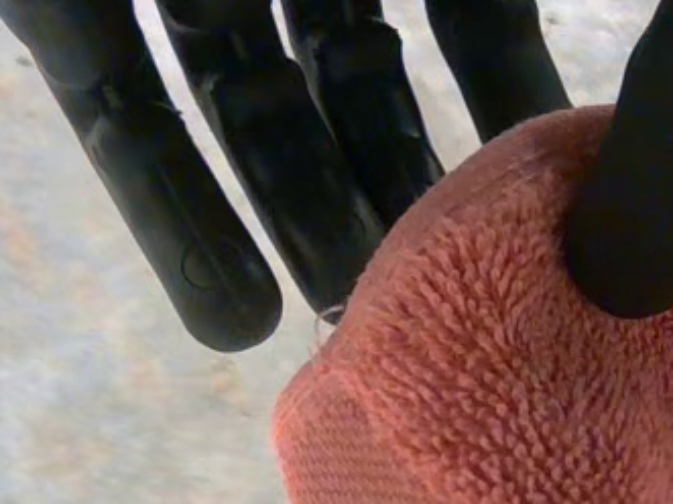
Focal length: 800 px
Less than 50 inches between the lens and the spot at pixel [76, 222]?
yes
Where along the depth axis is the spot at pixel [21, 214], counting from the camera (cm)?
72.6 centimeters
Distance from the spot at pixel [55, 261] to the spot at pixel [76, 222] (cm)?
3.8 centimeters
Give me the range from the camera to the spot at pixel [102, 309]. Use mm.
704 millimeters
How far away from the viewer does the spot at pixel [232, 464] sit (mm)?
669 millimeters
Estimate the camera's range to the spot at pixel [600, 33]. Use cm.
78.6 centimeters
